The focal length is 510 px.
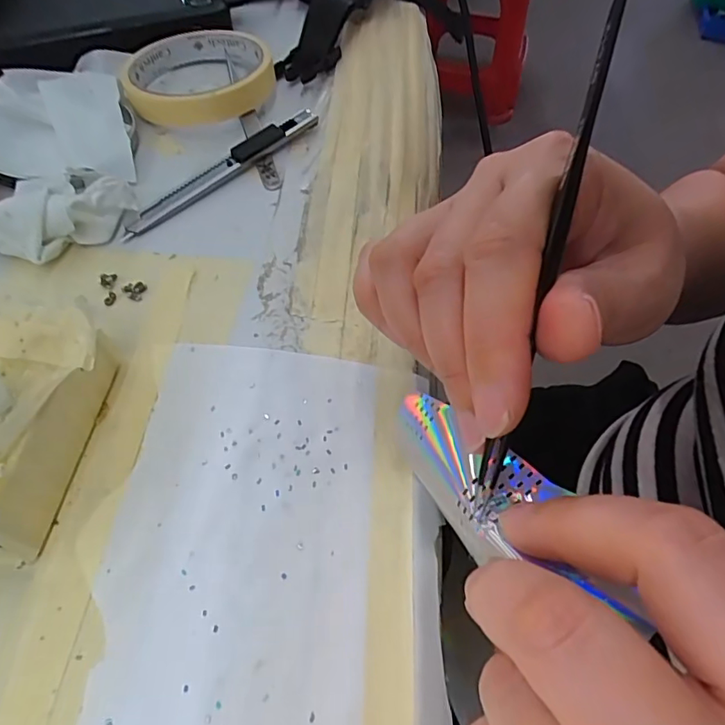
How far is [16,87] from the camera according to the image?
11.41 inches

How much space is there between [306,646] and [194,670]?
33mm

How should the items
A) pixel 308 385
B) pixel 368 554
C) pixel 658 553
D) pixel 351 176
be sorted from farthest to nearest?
pixel 351 176
pixel 308 385
pixel 368 554
pixel 658 553

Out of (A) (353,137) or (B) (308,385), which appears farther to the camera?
(A) (353,137)

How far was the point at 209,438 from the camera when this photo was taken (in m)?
0.194

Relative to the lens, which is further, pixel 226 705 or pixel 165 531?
pixel 165 531

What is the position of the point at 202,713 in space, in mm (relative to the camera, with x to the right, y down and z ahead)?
(-46, 101, 147)

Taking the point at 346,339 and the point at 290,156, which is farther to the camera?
the point at 290,156

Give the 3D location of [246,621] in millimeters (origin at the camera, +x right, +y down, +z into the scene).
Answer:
(-36, 81, 161)

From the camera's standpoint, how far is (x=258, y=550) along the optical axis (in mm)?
172

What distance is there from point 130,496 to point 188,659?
0.188 feet

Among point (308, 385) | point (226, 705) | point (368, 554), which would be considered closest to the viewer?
point (226, 705)

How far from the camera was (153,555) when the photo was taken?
0.557 ft

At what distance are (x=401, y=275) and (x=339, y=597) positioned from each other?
4.09 inches

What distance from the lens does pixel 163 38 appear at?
32.8cm

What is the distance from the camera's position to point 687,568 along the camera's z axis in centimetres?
8.9

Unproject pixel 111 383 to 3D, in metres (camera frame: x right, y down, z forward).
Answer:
(-0.099, 0.008, 0.203)

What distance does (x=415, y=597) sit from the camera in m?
0.166

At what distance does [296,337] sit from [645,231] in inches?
5.32

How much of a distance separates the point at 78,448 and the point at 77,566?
0.041m

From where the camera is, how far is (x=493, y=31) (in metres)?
1.729

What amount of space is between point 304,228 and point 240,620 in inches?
6.94

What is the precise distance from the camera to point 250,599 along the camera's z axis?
16.4 cm
